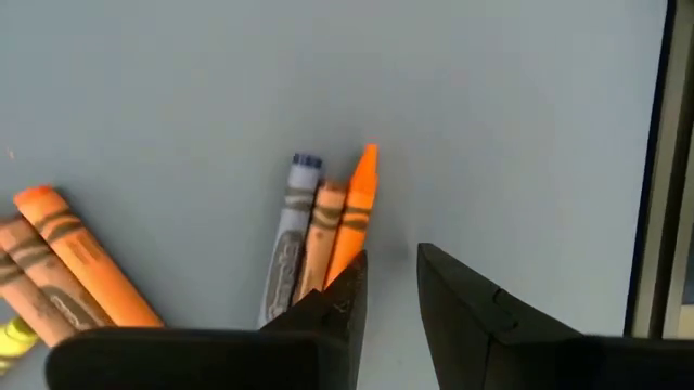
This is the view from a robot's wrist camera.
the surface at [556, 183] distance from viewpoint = 11.7 cm
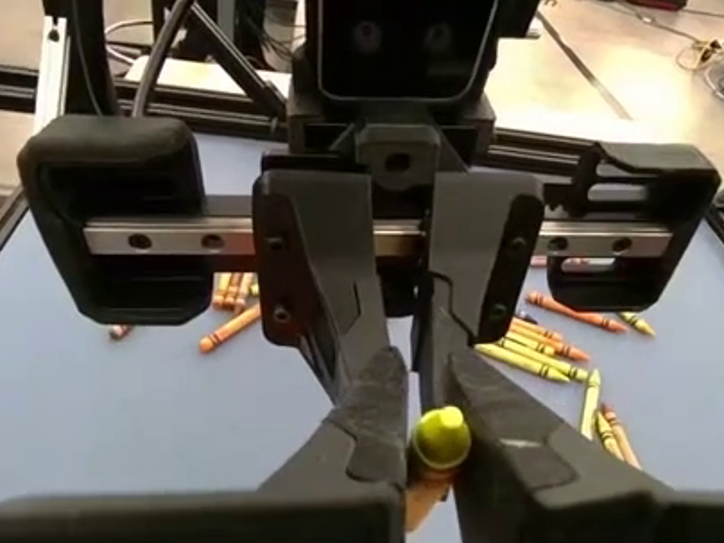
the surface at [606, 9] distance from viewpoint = 468.8 cm
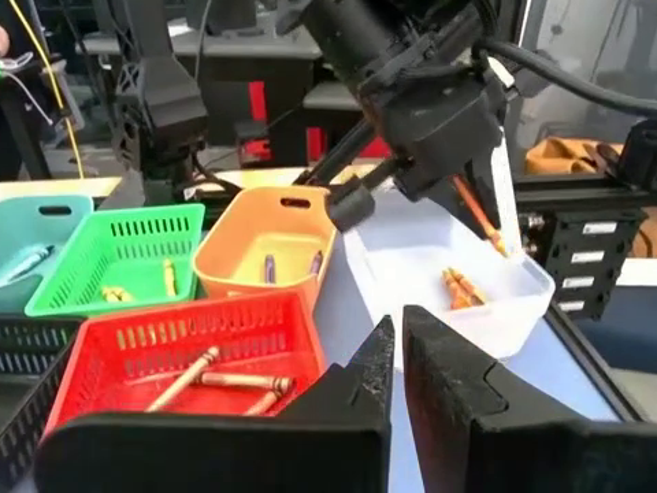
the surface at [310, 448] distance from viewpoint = 3.5 cm
